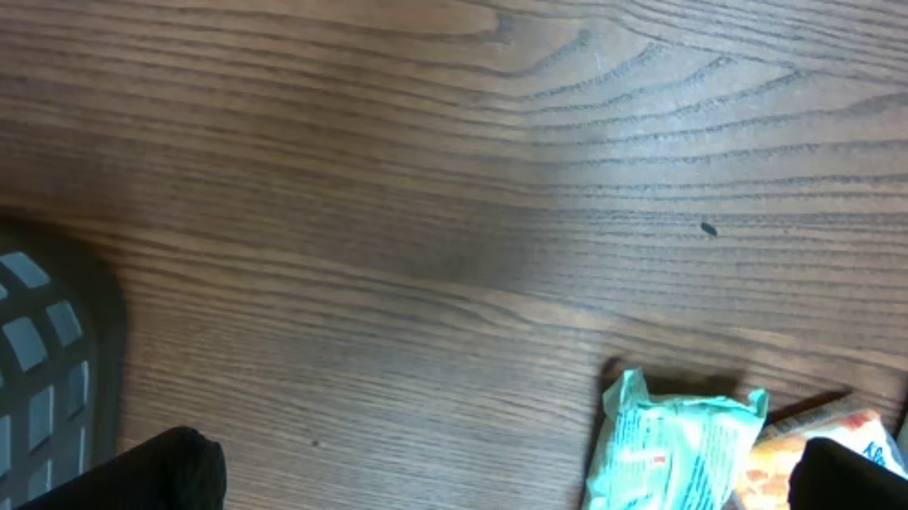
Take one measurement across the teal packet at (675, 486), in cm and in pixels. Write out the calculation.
Physical span ≈ 6.4 cm
Opposite edges: (589, 472), (727, 495)
Span in the image = √((727 − 589)² + (495 − 472)²) = 140 px
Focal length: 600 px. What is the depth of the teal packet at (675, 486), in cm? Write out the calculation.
Depth = focal length × physical span / span in the image = 600 × 6.4 / 140 = 27.4 cm
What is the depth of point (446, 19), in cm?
25.4
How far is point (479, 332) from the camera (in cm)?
28.7
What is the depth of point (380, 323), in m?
0.287
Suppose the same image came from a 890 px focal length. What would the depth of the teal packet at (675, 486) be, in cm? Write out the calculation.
Depth = focal length × physical span / span in the image = 890 × 6.4 / 140 = 40.7 cm
